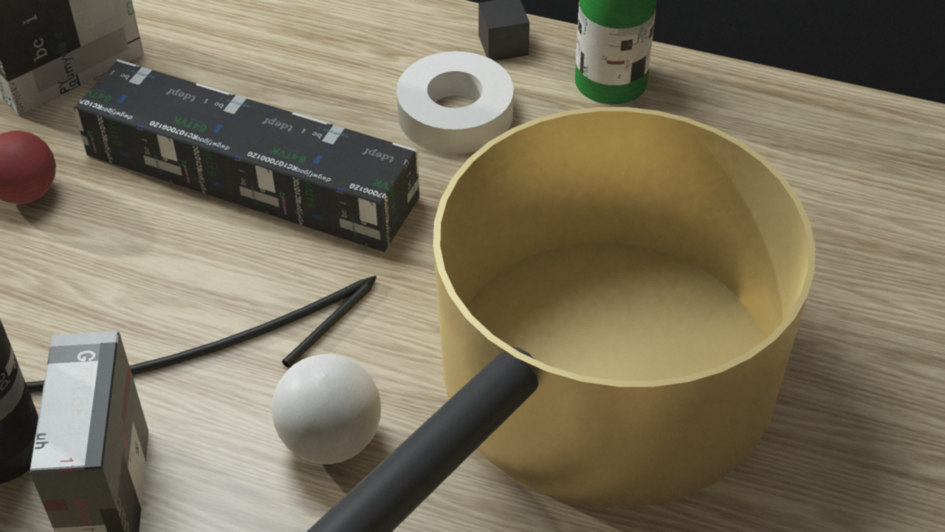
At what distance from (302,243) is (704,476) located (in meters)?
0.252

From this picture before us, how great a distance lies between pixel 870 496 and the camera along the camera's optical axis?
2.188 feet

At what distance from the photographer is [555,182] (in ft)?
2.397

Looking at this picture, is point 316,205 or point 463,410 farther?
point 316,205

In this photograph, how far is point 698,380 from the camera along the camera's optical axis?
0.594 m

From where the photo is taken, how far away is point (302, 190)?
760mm

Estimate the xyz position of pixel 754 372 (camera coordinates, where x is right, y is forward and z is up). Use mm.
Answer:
(120, 614, -45)

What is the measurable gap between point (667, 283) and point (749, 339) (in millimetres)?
53

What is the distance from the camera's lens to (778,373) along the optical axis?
0.644 metres

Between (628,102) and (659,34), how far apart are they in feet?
1.388

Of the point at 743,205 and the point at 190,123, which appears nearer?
the point at 743,205

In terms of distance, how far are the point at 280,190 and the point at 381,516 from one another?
27.8 centimetres

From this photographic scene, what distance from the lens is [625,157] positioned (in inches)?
28.47

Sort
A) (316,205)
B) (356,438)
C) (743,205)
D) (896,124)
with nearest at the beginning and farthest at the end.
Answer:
(356,438) → (743,205) → (316,205) → (896,124)

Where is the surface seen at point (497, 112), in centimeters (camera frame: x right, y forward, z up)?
(1.4, 81.4, 8.6)

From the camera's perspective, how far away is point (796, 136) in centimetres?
82.7

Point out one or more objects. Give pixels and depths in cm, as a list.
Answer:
- ball [326,408]: 64.5 cm

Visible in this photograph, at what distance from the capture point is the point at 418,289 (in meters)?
0.752
